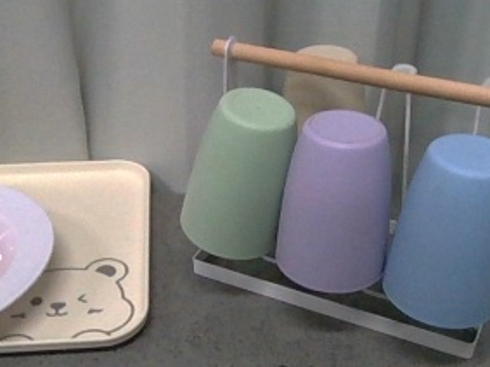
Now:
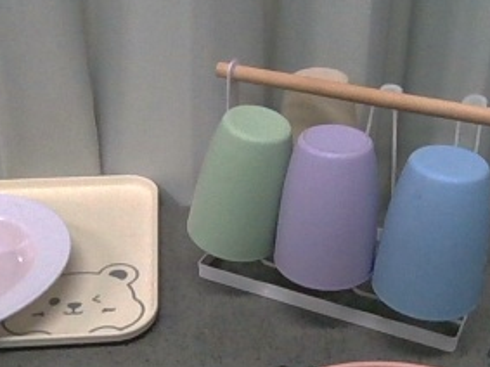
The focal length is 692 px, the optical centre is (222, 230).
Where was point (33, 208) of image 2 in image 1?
[15, 198]
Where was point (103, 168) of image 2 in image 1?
[90, 153]
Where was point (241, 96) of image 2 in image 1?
[240, 76]
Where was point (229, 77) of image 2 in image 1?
[226, 55]
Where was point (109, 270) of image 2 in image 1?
[97, 266]
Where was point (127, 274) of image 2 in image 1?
[115, 270]
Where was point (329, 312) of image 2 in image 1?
[336, 314]
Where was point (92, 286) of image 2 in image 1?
[78, 284]
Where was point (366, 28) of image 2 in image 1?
[375, 2]
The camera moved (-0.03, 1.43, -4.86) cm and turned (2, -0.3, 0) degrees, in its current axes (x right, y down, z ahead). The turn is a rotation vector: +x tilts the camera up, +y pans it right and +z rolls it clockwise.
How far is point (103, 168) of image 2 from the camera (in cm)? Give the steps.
Same point in image 1: (90, 153)
Lens distortion: small
With the camera's turn undone = (90, 153) rotated by (-2, 0.3, 0) degrees = (94, 177)
Shift in x = 94 - 103 = -9 px, too small to triangulate
Depth ~ 76.6 cm
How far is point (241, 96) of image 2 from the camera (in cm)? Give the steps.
Same point in image 1: (240, 76)
Lens distortion: small
With the camera's turn undone = (240, 76) rotated by (-2, 0.3, 0) degrees = (243, 101)
Shift in y = 101 - 96 = 5 px, too small to triangulate
Depth ~ 62.4 cm
